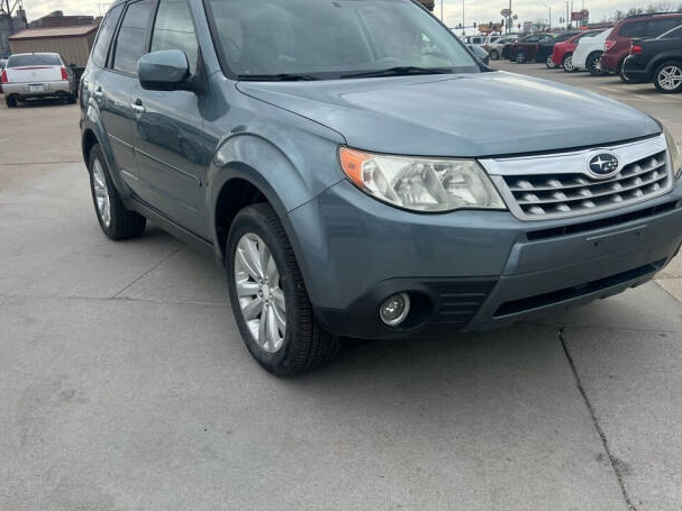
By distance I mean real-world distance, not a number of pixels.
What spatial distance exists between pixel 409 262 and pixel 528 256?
421 millimetres

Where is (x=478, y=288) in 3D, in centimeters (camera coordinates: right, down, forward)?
(48, 12, 257)

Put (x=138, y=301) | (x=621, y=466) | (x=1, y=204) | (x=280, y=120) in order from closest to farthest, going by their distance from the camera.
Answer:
(x=621, y=466) → (x=280, y=120) → (x=138, y=301) → (x=1, y=204)

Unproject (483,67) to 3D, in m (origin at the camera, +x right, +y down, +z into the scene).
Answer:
(0.83, -1.09, 4.22)

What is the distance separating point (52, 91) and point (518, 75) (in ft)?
62.9

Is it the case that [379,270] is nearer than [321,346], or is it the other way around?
[379,270]

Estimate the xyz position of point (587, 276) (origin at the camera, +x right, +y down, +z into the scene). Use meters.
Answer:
(0.93, 0.08, 2.74)

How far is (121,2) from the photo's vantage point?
5.27m

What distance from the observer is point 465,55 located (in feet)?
14.2

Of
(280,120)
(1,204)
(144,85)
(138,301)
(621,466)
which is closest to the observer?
(621,466)

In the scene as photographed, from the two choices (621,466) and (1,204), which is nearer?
(621,466)

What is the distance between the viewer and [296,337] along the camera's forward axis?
3018 mm

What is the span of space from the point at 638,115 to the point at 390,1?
184cm

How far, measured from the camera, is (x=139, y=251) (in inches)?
217

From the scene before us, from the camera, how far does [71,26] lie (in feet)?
180

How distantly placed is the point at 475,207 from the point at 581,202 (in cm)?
45

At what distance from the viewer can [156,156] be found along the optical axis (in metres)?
4.23

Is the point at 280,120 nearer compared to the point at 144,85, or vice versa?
the point at 280,120

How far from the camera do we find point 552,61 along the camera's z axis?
28162mm

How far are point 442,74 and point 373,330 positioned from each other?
1.68 meters

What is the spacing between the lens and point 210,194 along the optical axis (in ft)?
11.3

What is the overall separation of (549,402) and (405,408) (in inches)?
23.6

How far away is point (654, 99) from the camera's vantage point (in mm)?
15684
